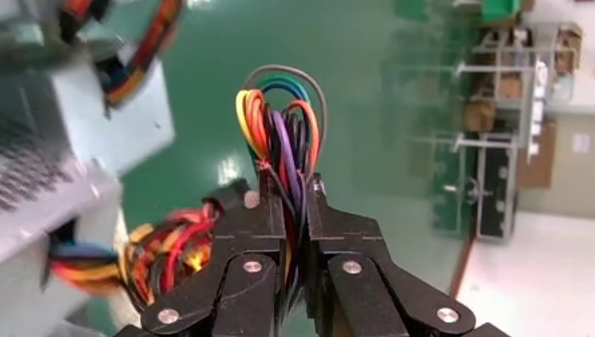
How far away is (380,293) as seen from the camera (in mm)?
107

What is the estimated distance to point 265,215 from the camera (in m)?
0.138

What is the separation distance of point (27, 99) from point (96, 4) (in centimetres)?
6.6

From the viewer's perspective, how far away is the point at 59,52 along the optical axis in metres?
0.293

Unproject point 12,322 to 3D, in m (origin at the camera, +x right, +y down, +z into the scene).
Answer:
(-0.132, 0.072, 0.258)

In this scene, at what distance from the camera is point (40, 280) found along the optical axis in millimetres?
266

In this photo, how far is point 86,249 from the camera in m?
0.279

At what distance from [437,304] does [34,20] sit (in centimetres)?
23.1

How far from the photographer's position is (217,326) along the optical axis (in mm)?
95

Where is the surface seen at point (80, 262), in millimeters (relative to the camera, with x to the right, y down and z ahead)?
(-106, 46, 275)

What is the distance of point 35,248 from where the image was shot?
0.252 metres

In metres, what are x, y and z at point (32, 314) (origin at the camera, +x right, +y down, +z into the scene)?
(-0.129, 0.071, 0.272)

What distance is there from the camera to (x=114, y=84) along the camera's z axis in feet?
1.010

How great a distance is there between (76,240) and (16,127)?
71 mm

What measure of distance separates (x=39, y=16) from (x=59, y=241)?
0.344 ft

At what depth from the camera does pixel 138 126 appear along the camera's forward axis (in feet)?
1.098
